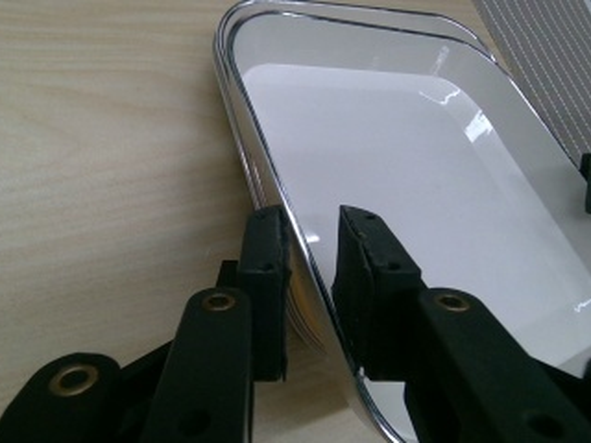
Prompt: How far does the camera sit from the surface at <296, 139>, in inches?
Response: 6

Prompt: So which is further, the surface at <512, 292> or the surface at <23, 203>?
Response: surface at <512, 292>

Prompt: How far does the surface at <418, 213> lie from the point of view of this shot, in inches?
Response: 7

Prompt: How far apart, point to point, are the surface at <137, 96> and the surface at <512, 292>, in inches?
Response: 7

